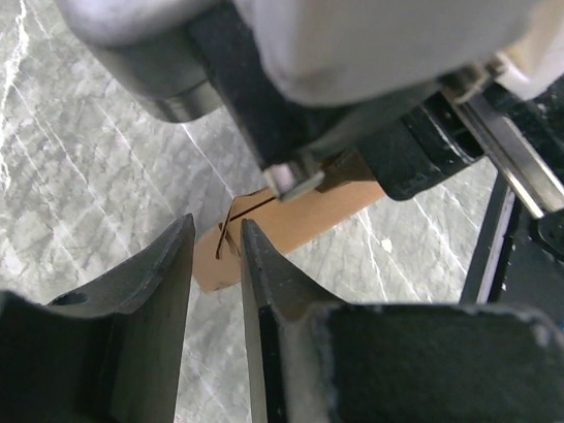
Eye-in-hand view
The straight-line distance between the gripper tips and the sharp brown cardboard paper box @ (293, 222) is 4.8cm.
